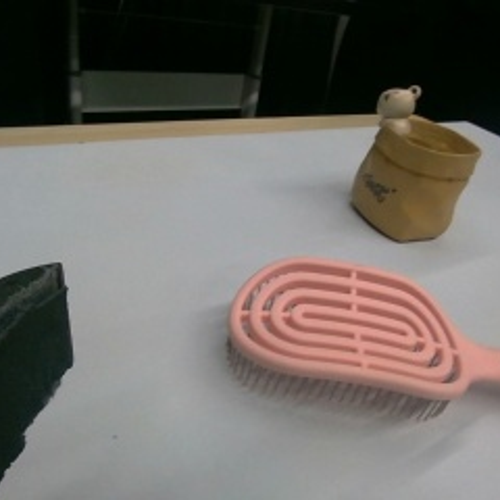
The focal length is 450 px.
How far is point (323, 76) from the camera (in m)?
2.081
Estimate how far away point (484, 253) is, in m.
0.374
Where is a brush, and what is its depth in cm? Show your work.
Pixel: (351, 338)
Opposite edges: (368, 410), (392, 274)
Span in pixels = sqrt((392 - 368)^2 + (410 - 274)^2) = 138 px
Real span ≈ 7.1 cm
Distance = focal length * real span / span in pixels = 450 * 7.1 / 138 = 23.2 cm
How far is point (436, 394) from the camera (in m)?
0.196
